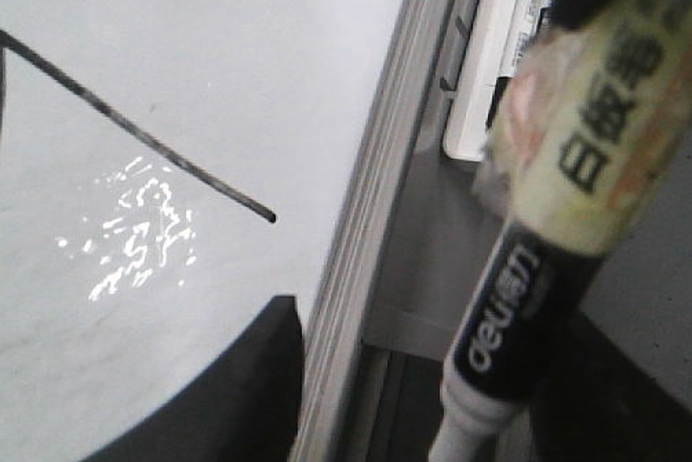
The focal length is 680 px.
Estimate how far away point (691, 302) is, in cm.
97.6
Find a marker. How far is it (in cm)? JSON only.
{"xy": [585, 144], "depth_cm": 8.4}
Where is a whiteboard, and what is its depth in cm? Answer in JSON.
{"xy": [229, 26], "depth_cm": 22.7}
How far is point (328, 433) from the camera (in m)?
0.222
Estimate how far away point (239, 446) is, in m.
0.078
